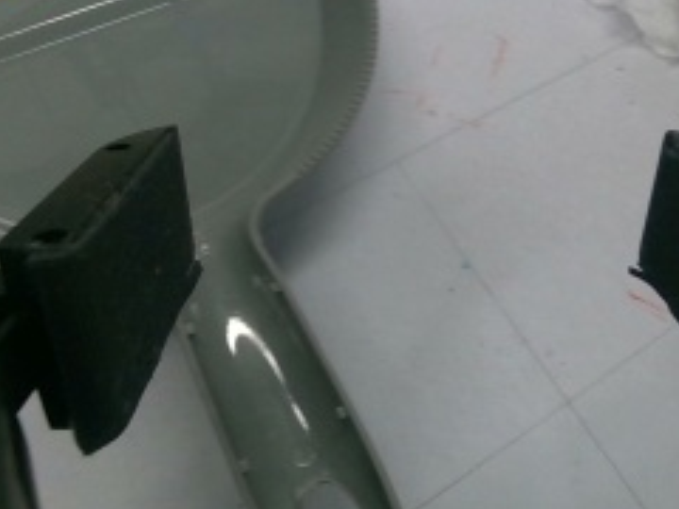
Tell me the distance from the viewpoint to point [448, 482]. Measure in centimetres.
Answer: approx. 16.5 cm
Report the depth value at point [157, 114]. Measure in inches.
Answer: approx. 8.2 in
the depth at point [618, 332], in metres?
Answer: approx. 0.179 m
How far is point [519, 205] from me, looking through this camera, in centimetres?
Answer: approx. 19.5 cm
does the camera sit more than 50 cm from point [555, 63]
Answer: no
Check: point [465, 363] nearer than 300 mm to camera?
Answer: yes
